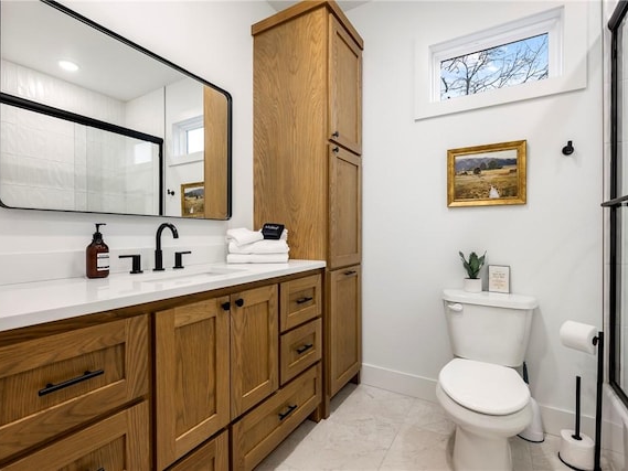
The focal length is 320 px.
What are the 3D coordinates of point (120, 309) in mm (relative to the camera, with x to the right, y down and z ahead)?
(-500, 191, 827)

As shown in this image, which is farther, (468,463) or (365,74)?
(365,74)

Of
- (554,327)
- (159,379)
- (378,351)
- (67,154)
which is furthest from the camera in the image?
(378,351)

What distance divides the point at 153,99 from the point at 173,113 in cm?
11

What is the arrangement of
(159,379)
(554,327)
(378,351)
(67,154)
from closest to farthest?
(159,379)
(67,154)
(554,327)
(378,351)

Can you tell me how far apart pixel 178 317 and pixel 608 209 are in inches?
76.9

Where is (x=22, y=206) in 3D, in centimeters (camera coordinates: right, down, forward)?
(-100, -10, 109)

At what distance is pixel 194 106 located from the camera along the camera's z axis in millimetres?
1709

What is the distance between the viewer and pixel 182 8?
165 cm

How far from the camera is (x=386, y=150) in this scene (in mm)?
2139

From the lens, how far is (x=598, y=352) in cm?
141

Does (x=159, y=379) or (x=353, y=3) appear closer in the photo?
(x=159, y=379)

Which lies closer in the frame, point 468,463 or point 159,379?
point 159,379

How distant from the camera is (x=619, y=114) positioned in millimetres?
1503

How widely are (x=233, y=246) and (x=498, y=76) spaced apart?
6.10 feet

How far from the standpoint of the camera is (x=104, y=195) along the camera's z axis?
1.32m

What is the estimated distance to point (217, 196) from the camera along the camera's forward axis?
1.83 metres

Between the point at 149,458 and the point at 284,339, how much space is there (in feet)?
2.17

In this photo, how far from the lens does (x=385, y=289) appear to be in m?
2.15

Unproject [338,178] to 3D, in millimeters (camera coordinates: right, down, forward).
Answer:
(145, -343, 1913)

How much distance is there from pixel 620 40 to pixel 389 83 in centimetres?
113

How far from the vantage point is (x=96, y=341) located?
0.77 meters

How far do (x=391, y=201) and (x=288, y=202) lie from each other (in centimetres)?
69
